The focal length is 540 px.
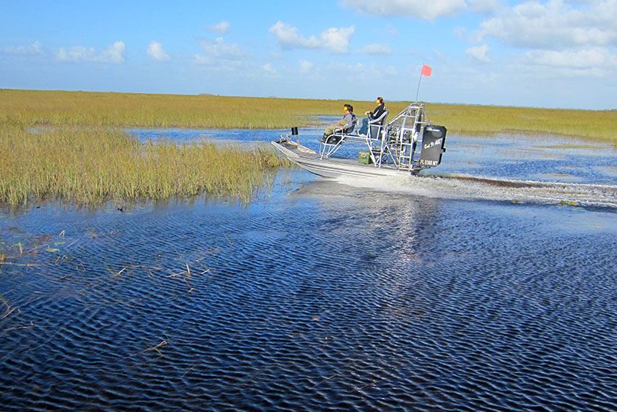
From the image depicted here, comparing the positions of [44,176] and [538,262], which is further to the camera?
[44,176]

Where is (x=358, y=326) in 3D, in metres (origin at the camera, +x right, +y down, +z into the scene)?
(0.57, 1.37, 6.13)

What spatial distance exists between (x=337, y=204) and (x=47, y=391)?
29.9 ft

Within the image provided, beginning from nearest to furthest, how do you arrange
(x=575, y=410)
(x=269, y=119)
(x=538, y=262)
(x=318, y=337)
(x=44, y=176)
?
(x=575, y=410)
(x=318, y=337)
(x=538, y=262)
(x=44, y=176)
(x=269, y=119)

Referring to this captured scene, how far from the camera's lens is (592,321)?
646 cm

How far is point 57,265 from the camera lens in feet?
25.9

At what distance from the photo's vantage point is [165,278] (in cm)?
747

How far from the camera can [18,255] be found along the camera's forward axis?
27.1 ft

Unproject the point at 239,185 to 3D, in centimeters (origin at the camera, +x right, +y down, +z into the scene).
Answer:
(-189, -56, 1452)

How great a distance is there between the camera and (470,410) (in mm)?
4547

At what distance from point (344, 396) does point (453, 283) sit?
3443mm

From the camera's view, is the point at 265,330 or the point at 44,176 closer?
the point at 265,330

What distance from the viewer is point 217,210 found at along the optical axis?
39.5 feet

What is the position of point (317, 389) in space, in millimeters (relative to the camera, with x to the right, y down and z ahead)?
(77, 1630, 4798)

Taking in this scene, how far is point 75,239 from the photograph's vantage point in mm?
9253

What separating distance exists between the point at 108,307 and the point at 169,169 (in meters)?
8.04

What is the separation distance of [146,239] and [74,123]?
2418 cm

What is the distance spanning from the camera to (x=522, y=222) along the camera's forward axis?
1143cm

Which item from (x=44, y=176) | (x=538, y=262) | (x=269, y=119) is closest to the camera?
(x=538, y=262)

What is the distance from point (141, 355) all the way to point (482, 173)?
50.2 ft

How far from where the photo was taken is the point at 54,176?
43.4 feet

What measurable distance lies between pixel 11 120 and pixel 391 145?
2328cm

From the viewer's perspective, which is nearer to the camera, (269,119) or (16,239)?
(16,239)
